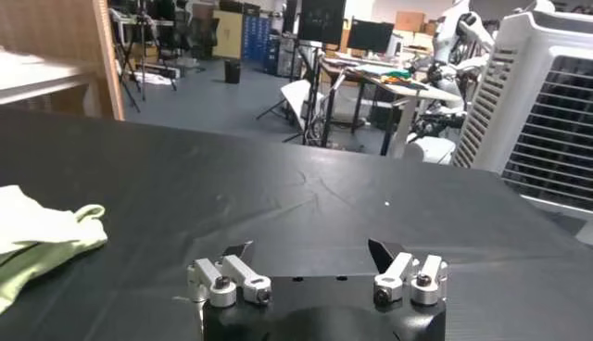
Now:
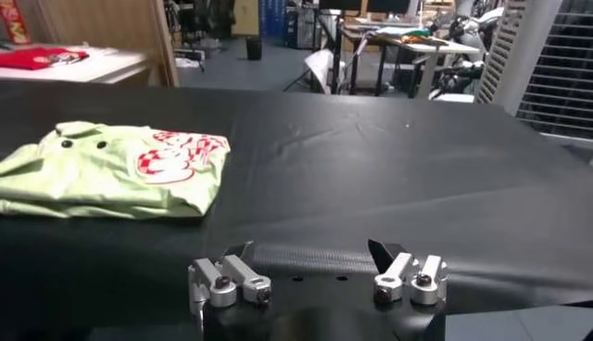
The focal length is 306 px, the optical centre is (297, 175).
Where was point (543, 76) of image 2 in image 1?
[532, 136]
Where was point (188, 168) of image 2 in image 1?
out of view
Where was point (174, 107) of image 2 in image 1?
[62, 148]
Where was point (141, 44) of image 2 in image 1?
[86, 55]
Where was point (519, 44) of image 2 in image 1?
[507, 99]
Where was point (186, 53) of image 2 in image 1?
[160, 69]
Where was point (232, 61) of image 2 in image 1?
[208, 82]
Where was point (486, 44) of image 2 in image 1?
[462, 90]
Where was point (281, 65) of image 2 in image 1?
[258, 91]
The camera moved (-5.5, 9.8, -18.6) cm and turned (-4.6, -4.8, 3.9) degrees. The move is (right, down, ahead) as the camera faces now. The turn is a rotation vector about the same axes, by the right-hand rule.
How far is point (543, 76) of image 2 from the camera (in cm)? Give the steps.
In image 1: (532, 136)
Lens distortion: small
Without the rotation = (532, 136) rotated by (4.6, 4.8, -3.9) degrees = (576, 89)
Disparity in x = 576 - 543 = 33 px
Pixels from centre = 576 - 297 = 279 px
Depth = (focal length · move right - pixels from centre · move ahead) / disparity = (306 · (-5.5) - 279 · (-18.6)) / 33 = (-1683 - (-5189.4)) / 33 = 3506.4 / 33 = 106.3 cm
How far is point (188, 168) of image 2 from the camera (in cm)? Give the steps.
In image 1: out of view, so can't triangulate
Depth by eye ≈ 39.1 cm
